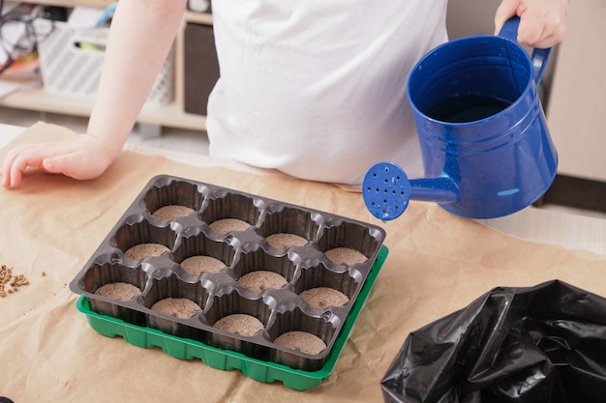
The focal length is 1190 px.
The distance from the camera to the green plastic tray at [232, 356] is 100.4 cm.
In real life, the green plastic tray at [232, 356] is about 21.2 cm long.
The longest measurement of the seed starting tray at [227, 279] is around 25.7 cm.
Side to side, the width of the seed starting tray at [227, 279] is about 16.0 cm.
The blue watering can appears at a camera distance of 102.8 cm.
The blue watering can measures 21.9 cm across.
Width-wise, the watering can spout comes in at 4.2 cm.
